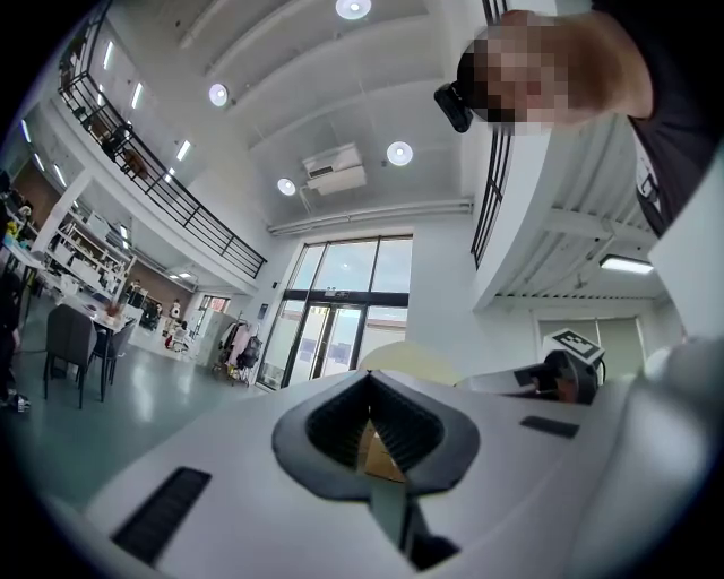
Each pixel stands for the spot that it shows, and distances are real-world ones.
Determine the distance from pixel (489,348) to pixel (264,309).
My estimate is 5.26 metres.
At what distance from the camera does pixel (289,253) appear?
Roughly 5.11 metres.
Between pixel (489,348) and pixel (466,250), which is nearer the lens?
Pixel (489,348), it seems.
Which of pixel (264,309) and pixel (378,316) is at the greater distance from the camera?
Pixel (264,309) lies farther out.
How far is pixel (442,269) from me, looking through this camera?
3.30 metres.
